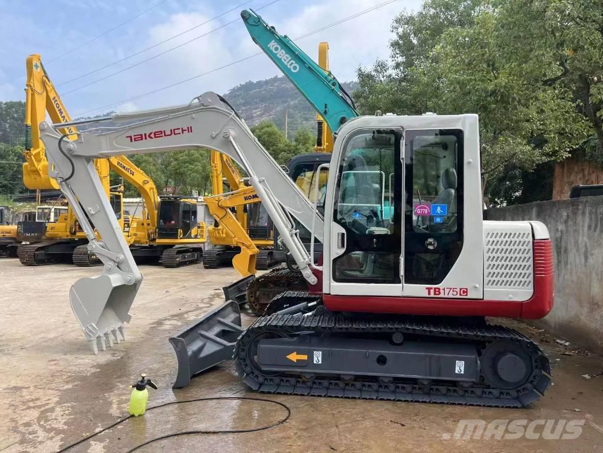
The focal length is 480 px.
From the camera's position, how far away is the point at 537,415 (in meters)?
4.23

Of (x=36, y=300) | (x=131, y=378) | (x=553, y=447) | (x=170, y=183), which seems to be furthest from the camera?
(x=170, y=183)

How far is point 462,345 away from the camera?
4.50 meters

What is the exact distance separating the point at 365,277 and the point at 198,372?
6.89 feet

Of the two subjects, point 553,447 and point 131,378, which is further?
point 131,378

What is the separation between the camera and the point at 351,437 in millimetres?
3793

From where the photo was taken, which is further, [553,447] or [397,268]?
[397,268]

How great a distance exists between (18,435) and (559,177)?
19084mm

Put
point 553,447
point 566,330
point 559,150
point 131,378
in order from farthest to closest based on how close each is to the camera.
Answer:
point 559,150
point 566,330
point 131,378
point 553,447

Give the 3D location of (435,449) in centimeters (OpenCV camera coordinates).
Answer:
(101, 168, 362)

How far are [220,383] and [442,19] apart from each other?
666 inches

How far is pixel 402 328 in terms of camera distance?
14.6ft

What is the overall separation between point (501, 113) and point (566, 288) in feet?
9.07

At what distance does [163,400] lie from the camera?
14.8 ft

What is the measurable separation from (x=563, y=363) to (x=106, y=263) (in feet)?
18.6

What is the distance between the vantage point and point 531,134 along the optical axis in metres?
12.4

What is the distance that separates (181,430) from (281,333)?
131cm

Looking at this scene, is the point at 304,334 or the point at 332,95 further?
the point at 332,95

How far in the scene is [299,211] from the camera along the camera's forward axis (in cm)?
526

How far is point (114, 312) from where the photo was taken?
6336 mm

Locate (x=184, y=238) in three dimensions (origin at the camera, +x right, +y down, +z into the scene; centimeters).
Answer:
(-455, 45, 1861)

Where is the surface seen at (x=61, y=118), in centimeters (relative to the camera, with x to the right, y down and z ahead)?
(-650, -293, 1301)

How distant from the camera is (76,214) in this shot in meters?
6.18
